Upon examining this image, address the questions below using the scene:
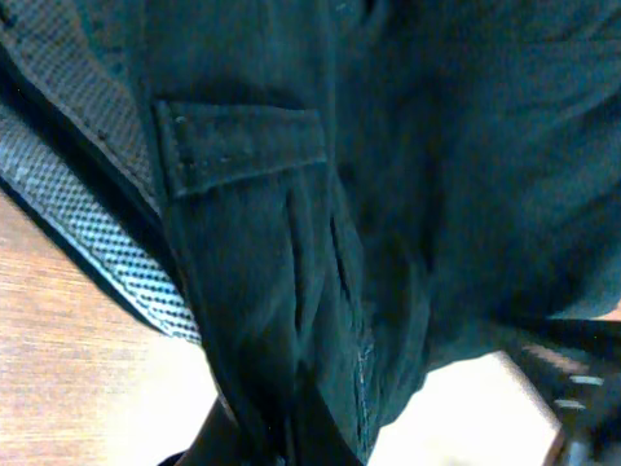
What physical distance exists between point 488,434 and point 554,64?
1.156ft

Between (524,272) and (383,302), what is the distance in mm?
144

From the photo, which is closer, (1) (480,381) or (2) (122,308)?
(2) (122,308)

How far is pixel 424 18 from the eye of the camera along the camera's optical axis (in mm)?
277

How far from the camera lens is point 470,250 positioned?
346 millimetres

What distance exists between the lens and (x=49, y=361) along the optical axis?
233 millimetres

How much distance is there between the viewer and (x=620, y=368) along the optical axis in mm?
242

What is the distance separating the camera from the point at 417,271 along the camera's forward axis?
32.6 centimetres

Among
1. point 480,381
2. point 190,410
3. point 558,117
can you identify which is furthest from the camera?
point 480,381

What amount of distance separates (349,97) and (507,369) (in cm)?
31.2

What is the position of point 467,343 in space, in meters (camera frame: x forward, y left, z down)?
(0.360, -0.130, 0.092)

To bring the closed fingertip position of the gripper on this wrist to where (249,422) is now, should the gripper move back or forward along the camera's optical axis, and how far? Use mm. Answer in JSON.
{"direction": "back", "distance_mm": 30}

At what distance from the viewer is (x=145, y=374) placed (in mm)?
262

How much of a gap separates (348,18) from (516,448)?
1.553 ft

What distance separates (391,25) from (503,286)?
231 millimetres

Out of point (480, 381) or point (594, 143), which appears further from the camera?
point (480, 381)

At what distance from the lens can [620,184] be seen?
387 mm

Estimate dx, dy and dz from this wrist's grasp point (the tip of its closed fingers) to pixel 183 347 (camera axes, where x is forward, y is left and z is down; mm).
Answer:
(172, 74, 41)

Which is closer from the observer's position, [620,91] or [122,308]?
[122,308]

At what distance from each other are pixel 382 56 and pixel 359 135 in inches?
2.03

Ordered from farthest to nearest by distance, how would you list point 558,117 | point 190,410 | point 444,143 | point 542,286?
point 542,286, point 558,117, point 444,143, point 190,410

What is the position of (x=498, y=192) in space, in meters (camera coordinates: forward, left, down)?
(0.336, -0.144, -0.031)

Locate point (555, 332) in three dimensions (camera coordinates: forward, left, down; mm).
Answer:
(279, -155, 63)

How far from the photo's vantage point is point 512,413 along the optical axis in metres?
0.45

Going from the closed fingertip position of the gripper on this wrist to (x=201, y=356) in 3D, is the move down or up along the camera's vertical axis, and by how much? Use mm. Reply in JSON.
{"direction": "down", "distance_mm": 49}

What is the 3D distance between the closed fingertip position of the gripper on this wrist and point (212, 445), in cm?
3.7

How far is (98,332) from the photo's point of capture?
0.24m
